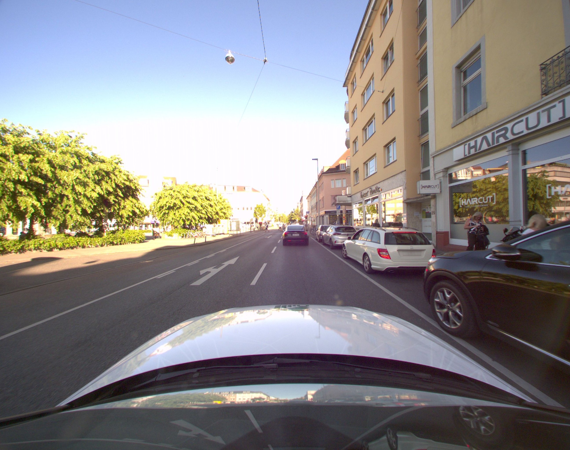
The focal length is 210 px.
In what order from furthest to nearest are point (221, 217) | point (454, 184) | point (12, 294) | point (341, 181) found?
point (341, 181) → point (221, 217) → point (454, 184) → point (12, 294)

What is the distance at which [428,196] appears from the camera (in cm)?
1025

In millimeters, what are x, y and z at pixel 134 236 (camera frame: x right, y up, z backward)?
(-13606, -1152, -18824)

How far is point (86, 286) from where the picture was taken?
5918mm

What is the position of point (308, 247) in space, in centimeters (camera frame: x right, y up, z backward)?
(128, -152, -1392)

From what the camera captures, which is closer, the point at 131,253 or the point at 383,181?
the point at 131,253

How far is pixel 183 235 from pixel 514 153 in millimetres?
26930

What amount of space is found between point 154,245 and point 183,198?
31.5 feet

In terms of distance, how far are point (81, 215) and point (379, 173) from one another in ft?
70.7

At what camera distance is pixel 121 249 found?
15.0 metres

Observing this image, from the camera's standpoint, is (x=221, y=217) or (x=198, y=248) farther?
(x=221, y=217)

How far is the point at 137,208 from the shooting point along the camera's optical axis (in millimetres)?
19447

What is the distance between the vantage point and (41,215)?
13.4 metres

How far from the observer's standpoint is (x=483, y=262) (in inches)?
97.5

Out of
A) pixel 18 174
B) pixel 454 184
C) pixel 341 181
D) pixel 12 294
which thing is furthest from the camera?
pixel 341 181

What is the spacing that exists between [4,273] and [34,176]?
798cm

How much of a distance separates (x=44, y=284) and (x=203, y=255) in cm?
568

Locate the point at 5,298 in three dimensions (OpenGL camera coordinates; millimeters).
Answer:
(-6846, -1793, -5155)

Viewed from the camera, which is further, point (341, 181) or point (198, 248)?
point (341, 181)

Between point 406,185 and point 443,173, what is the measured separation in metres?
2.96

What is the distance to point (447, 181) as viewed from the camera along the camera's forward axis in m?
9.45

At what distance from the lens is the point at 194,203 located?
25.9 meters

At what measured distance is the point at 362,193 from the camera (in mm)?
20168
